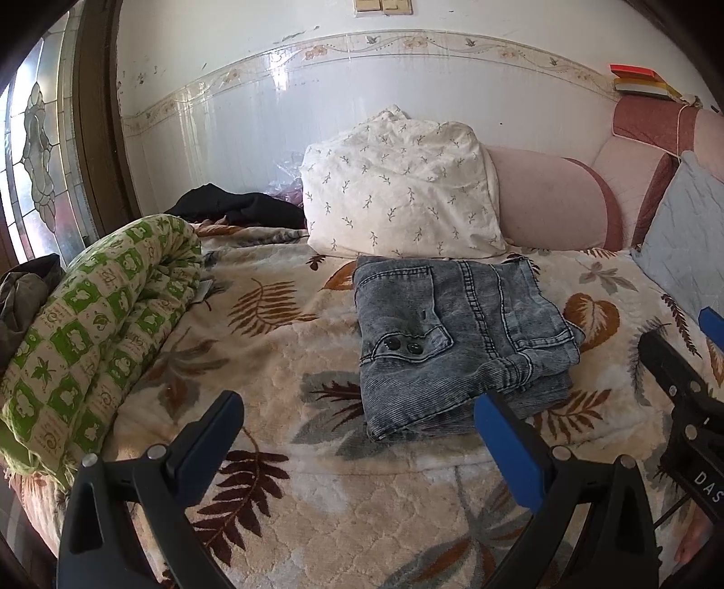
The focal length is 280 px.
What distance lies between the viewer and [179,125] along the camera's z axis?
2.333ft

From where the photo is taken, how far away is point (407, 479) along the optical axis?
0.618ft

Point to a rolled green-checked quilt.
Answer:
[91,326]

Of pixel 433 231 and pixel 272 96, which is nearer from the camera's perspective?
pixel 433 231

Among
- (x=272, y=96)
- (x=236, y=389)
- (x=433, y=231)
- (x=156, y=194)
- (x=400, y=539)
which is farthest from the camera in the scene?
(x=156, y=194)

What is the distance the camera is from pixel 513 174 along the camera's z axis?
504mm

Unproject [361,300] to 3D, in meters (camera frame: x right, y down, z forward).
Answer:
(0.005, -0.012, 0.292)

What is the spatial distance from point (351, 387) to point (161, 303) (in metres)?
0.313

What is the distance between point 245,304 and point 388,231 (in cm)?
26.9

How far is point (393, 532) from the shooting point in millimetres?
152

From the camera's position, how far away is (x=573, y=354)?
20.3 cm

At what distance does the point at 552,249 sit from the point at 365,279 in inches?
20.09

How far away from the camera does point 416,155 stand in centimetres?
48.3

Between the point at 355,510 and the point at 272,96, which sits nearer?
the point at 355,510

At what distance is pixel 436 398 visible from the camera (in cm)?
18.5

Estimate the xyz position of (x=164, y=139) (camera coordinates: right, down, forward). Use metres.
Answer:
(-0.760, -0.681, 0.741)

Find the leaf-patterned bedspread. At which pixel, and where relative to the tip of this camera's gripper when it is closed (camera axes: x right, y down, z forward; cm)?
[281, 354], offset (-8.9, 1.4, 18.6)

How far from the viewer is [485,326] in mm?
256

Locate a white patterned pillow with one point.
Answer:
(403, 190)

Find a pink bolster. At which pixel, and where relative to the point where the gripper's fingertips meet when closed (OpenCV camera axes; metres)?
(552, 204), offset (0.453, -0.284, 0.363)

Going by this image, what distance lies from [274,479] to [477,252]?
482mm
